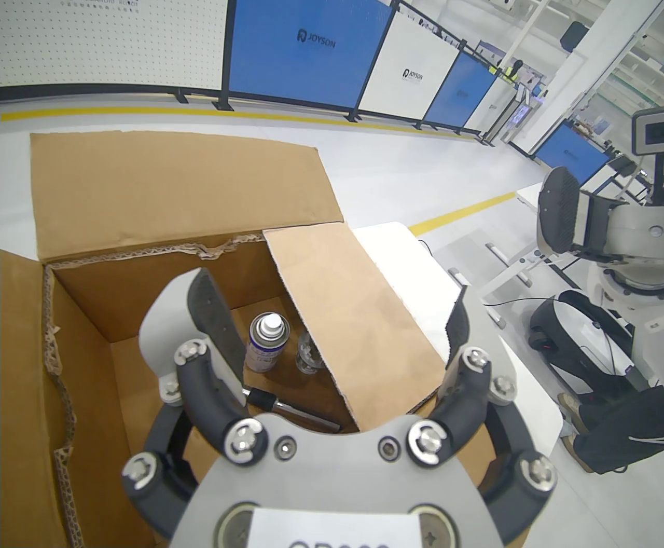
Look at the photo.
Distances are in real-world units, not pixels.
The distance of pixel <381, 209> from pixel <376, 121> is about 2.0 metres.
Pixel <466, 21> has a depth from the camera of 5.1 metres.
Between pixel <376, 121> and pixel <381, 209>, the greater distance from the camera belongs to pixel <376, 121>.
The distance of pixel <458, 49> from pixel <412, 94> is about 0.8 metres.
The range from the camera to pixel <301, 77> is 2.2 metres.
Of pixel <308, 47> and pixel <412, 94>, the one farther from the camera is pixel <412, 94>.
